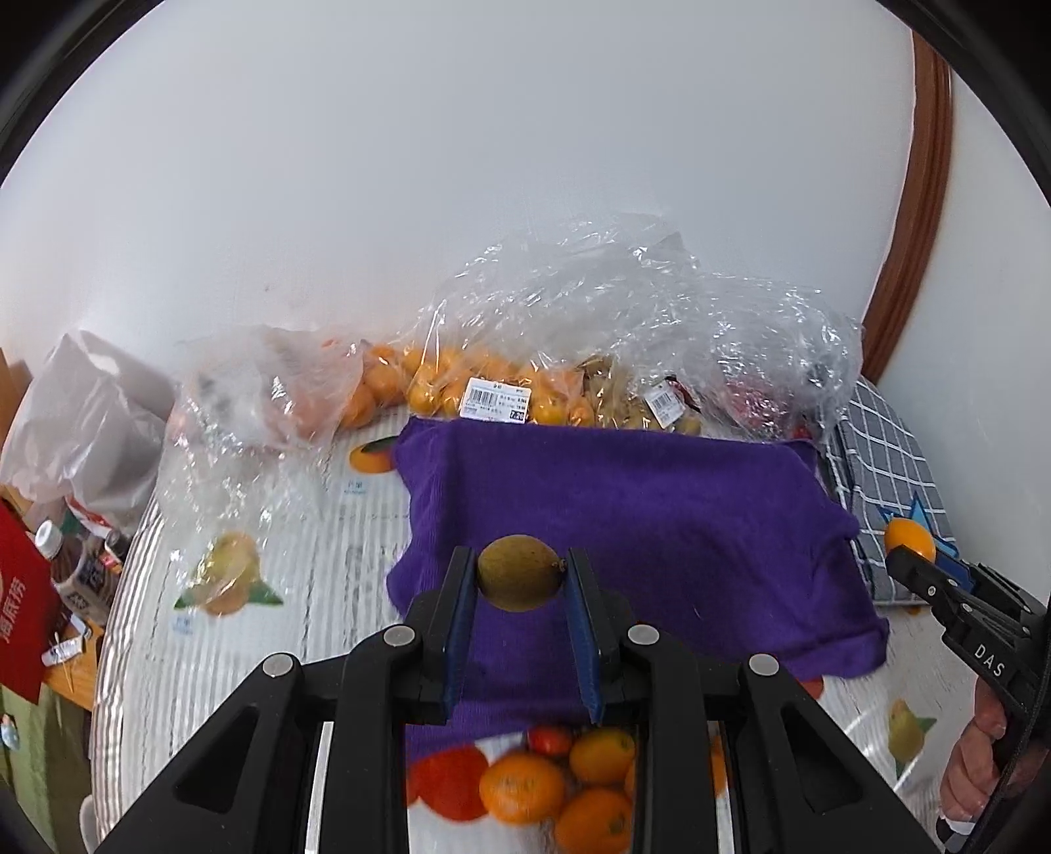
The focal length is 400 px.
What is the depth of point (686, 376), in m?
0.36
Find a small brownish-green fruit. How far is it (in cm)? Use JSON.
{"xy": [519, 570], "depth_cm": 10.8}
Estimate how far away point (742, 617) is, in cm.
23.6
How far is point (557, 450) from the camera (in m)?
0.31
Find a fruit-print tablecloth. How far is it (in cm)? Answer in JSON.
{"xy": [263, 559], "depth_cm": 23.0}
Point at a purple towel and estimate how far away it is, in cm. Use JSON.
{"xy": [624, 519], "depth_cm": 29.2}
